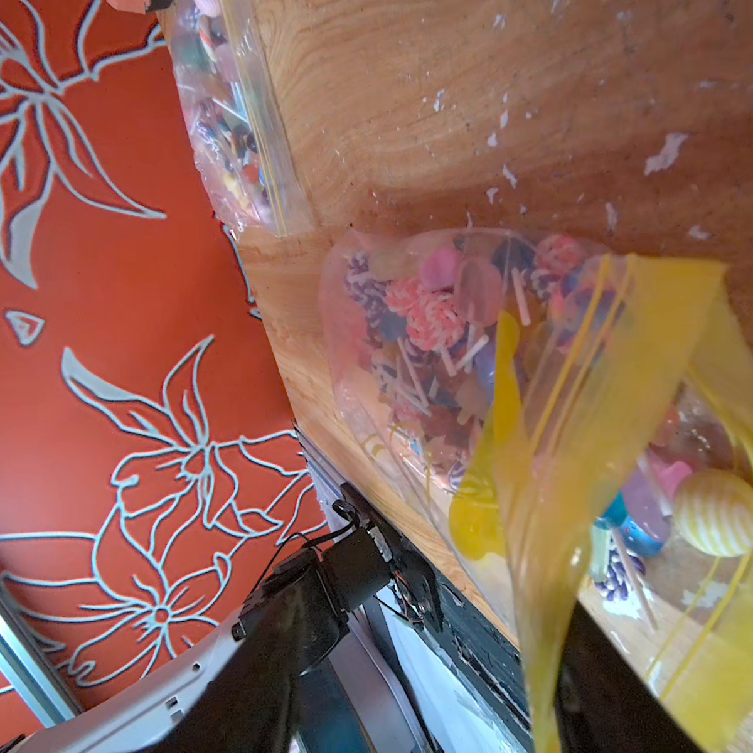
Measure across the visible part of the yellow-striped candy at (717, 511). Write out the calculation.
Actual span ≈ 2.3 cm
Edge pixels: (709, 555), (726, 472)
Apparent span = sqrt((726 - 709)^2 + (555 - 472)^2) = 85 px
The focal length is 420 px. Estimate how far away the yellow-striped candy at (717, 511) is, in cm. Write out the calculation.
Depth = focal length * actual span / apparent span = 420 * 2.3 / 85 = 11.4 cm
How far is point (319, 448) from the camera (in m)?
0.597
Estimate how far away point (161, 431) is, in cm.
61.2
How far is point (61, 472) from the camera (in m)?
0.558
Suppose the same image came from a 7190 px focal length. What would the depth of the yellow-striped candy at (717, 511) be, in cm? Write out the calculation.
Depth = focal length * actual span / apparent span = 7190 * 2.3 / 85 = 194.6 cm
